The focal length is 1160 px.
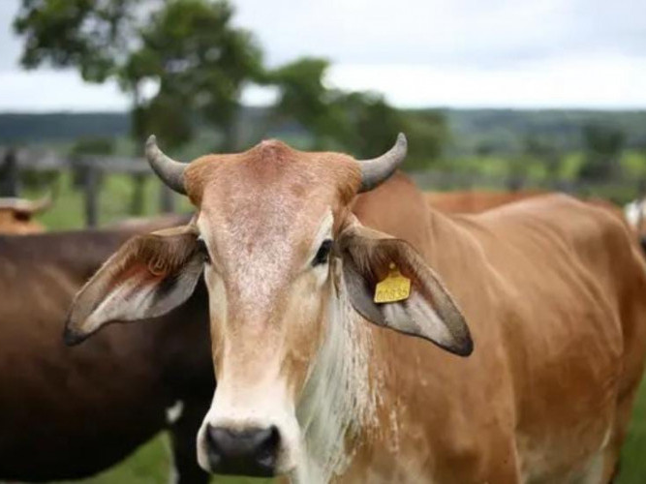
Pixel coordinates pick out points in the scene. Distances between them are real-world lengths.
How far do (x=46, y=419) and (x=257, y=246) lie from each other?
2400mm

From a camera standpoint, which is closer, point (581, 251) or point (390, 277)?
point (390, 277)

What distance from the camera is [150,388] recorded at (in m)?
5.30

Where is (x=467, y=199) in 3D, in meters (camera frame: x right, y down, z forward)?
(1.09, -0.32, 8.77)

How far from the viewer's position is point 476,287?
14.5 feet

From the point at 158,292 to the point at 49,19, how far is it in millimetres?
7477

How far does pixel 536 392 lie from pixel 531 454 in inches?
9.7

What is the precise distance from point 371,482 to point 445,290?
739mm

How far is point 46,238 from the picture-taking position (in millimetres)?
5443

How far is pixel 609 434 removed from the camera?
5.59 metres

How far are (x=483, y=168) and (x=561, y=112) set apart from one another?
18.1 meters

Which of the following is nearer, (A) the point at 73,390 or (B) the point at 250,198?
(B) the point at 250,198

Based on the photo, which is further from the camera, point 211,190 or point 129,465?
point 129,465

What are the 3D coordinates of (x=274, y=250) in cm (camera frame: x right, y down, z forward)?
(-13, 2, 314)

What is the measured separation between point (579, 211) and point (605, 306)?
82 cm

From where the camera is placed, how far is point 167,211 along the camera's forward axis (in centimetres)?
1582

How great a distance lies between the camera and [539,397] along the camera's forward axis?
4.58 meters

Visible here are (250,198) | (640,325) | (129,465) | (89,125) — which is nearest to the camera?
(250,198)

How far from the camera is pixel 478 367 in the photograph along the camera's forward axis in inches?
161

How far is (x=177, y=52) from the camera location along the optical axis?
17.8m

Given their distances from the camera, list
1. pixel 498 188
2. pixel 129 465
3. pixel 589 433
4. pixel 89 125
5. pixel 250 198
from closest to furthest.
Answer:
pixel 250 198
pixel 589 433
pixel 129 465
pixel 89 125
pixel 498 188

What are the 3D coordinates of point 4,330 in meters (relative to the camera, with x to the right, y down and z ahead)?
(-1.41, 0.39, 5.16)

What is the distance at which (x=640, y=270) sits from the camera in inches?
240
